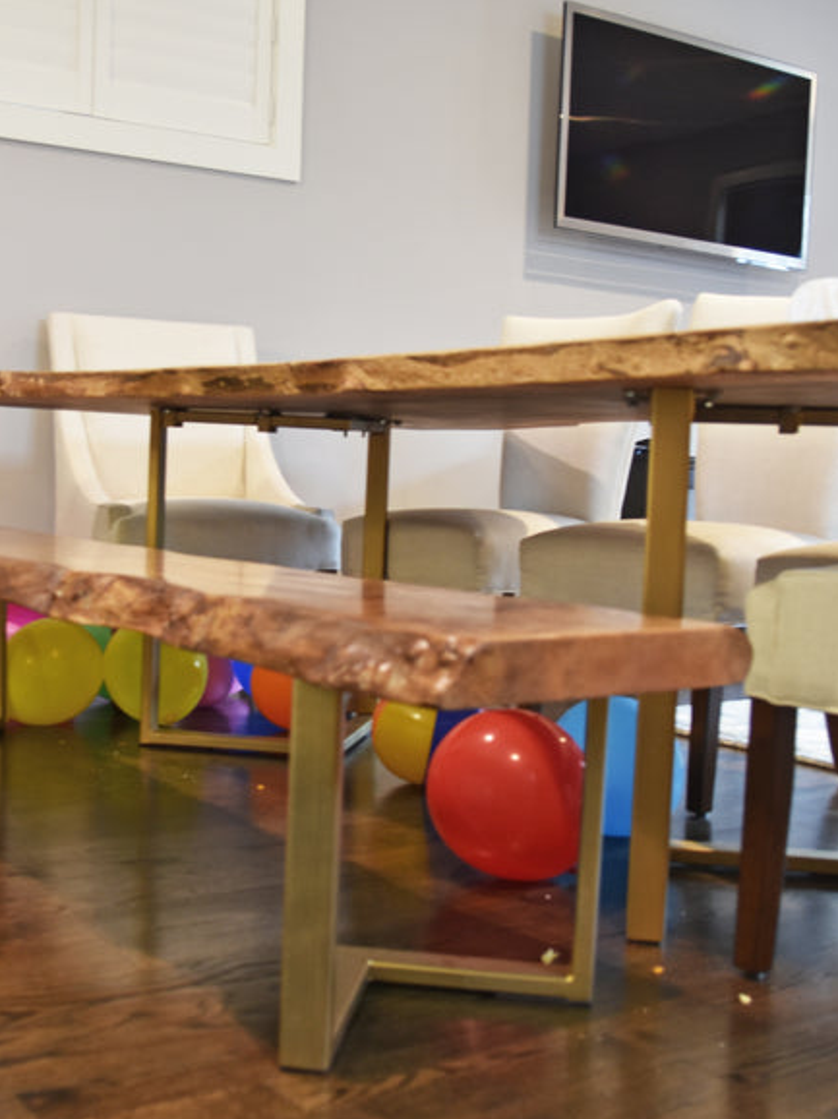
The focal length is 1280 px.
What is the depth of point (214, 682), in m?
2.888
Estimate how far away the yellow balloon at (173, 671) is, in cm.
262.1
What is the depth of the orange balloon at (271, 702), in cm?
257.4
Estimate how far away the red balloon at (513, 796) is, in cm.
163.3
